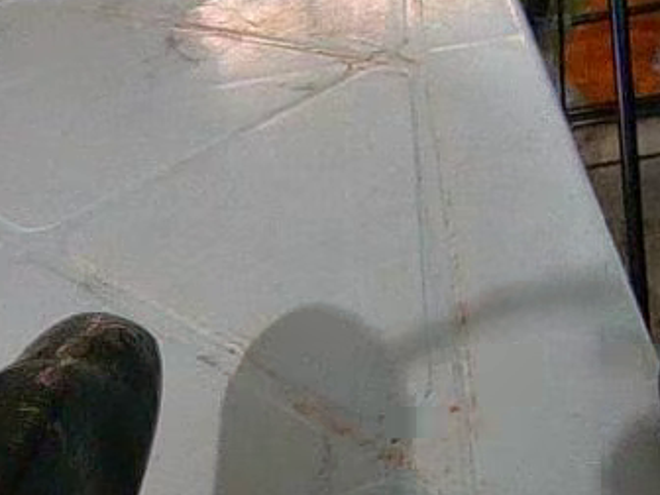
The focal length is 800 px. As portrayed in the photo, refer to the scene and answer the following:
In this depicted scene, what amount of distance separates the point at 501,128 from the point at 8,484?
0.15m

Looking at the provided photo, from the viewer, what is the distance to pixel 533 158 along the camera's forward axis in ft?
0.59

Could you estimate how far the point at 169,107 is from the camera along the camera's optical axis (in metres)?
0.25

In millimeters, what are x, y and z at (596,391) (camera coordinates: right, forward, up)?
(40, 118, -22)

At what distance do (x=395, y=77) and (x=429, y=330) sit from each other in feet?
0.37

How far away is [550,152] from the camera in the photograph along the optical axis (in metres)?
0.18

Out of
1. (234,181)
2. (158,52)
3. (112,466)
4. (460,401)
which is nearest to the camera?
(112,466)

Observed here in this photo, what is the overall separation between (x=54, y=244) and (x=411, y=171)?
8.8 centimetres

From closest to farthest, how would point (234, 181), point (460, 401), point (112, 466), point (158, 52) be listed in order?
point (112, 466) < point (460, 401) < point (234, 181) < point (158, 52)

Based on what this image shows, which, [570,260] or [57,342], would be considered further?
[570,260]

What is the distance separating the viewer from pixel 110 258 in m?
0.19

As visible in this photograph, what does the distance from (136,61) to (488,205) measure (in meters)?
0.17

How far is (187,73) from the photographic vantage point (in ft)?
0.90

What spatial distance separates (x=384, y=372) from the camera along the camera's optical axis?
0.13 metres

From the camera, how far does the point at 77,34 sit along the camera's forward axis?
1.109ft

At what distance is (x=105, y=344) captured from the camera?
0.301 feet

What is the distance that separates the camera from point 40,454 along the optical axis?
69mm

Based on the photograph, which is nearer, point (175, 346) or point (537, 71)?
point (175, 346)

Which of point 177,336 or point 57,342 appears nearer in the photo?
point 57,342

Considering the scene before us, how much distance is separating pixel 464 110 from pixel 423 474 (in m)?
0.12

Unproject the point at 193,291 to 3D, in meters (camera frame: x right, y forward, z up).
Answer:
(-0.028, 0.168, -0.009)

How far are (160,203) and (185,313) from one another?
0.05m

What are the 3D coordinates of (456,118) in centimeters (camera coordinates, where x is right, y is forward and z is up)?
(3.2, 20.5, 3.2)
